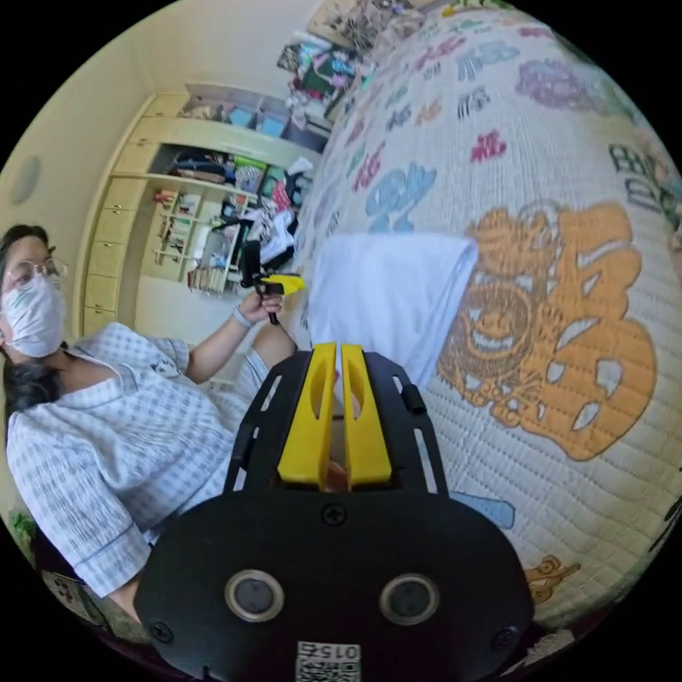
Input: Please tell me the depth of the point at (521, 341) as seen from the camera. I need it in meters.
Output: 0.111 metres, roughly.
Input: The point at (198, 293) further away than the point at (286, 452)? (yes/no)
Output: Yes.
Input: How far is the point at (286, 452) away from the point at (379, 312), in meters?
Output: ~0.161 metres
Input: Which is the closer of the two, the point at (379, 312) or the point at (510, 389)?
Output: The point at (510, 389) is closest.
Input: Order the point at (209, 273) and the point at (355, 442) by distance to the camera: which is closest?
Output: Should be the point at (355, 442).
